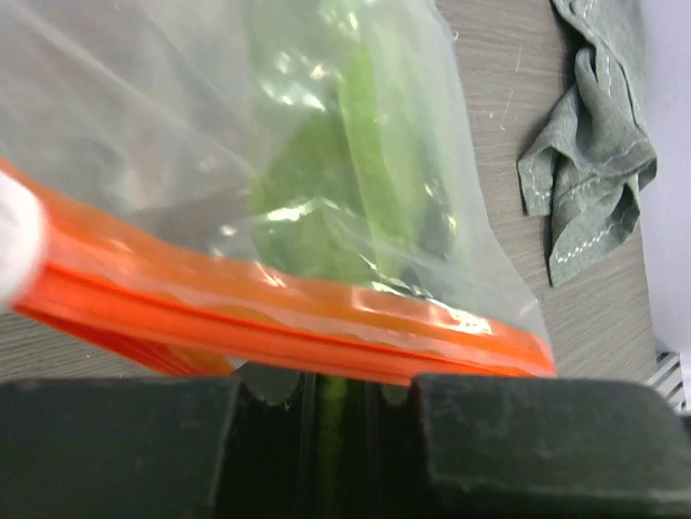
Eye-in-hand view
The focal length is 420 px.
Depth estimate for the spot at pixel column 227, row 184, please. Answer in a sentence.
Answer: The depth at the spot at pixel column 227, row 184 is 23.0 centimetres.
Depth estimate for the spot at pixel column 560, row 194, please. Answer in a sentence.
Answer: The depth at the spot at pixel column 560, row 194 is 41.8 centimetres.
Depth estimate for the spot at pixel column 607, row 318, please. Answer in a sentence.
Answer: The depth at the spot at pixel column 607, row 318 is 48.7 centimetres.
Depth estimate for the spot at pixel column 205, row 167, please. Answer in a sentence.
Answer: The depth at the spot at pixel column 205, row 167 is 22.4 centimetres.
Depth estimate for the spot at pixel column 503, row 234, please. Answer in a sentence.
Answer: The depth at the spot at pixel column 503, row 234 is 37.6 centimetres.
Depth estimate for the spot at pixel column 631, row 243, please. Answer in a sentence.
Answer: The depth at the spot at pixel column 631, row 243 is 53.7 centimetres.
